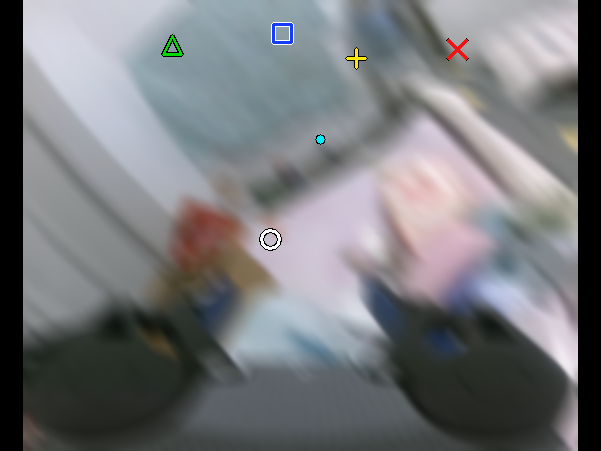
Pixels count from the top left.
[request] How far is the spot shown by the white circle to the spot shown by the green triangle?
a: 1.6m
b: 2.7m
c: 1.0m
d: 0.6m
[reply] a
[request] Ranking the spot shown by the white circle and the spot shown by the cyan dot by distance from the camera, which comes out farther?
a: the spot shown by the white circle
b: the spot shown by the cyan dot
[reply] b
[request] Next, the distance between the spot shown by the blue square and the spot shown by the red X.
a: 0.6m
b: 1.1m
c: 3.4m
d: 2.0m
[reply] b
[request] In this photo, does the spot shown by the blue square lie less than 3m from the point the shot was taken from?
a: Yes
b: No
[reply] a
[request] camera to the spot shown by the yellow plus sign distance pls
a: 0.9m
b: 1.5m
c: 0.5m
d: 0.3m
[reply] b
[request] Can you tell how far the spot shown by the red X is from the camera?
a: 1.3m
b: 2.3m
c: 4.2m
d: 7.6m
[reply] a
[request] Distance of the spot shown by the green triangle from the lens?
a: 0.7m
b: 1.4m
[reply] b
